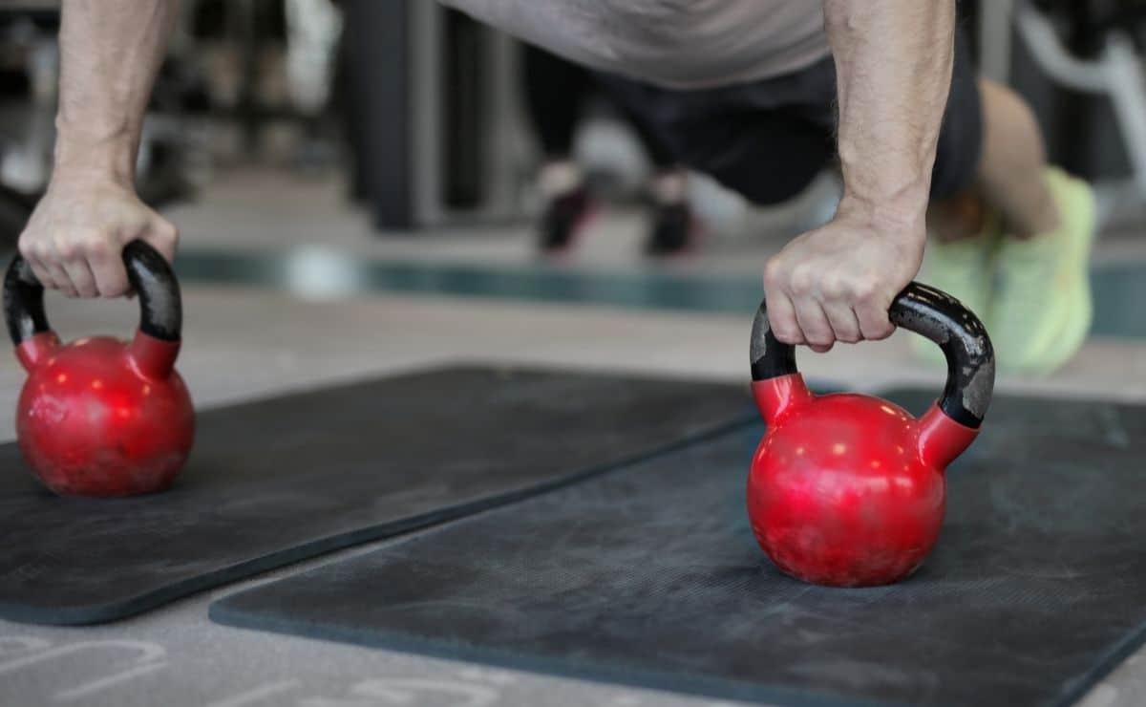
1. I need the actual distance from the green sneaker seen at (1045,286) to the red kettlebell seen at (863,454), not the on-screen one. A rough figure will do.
1.2 meters
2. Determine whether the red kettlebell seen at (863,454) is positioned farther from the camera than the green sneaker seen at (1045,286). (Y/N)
N
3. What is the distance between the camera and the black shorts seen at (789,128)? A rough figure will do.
2.5 meters
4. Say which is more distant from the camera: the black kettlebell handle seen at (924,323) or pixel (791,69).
Pixel (791,69)
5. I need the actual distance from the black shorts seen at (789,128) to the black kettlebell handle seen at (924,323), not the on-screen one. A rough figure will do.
0.8 meters
